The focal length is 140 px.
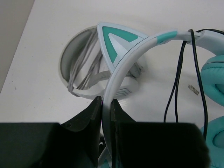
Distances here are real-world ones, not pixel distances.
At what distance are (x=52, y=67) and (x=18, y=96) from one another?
141mm

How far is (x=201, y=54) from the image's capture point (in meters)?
0.345

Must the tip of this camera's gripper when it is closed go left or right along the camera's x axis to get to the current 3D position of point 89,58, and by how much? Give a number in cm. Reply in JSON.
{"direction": "left", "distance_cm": 5.7}

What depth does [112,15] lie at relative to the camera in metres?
0.400

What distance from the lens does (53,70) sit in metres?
0.411

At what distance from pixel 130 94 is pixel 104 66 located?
0.106 m

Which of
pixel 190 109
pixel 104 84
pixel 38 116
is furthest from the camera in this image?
pixel 38 116

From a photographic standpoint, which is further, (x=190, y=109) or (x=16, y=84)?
(x=16, y=84)

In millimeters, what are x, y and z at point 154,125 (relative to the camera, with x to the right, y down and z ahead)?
(10, 10, 34)

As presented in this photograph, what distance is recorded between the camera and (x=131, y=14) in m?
0.391

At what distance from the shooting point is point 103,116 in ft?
0.421

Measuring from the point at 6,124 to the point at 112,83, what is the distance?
0.339 ft

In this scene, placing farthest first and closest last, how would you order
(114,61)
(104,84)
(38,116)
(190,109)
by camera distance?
1. (38,116)
2. (190,109)
3. (104,84)
4. (114,61)

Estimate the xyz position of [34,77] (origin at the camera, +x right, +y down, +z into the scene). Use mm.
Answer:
(-238, -25, 419)

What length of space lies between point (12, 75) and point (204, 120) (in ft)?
1.836

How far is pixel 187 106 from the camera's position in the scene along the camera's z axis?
0.337 meters

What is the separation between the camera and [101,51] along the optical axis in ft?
0.452

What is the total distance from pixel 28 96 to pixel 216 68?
0.457 m

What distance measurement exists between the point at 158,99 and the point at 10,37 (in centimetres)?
47.2

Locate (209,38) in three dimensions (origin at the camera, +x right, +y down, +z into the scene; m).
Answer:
(0.101, -0.049, 0.142)

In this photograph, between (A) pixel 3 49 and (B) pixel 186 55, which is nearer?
(B) pixel 186 55

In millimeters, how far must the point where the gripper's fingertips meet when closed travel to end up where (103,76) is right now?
145

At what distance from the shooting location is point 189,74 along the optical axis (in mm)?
345

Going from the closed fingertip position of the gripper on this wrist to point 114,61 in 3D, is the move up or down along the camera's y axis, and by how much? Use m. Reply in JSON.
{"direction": "up", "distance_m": 0.040}

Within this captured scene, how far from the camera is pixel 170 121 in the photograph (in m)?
0.339

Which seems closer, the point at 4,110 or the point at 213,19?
the point at 213,19

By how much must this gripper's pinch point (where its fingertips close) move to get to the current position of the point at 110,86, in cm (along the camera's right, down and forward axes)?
(0.4, -1.6, -1.7)
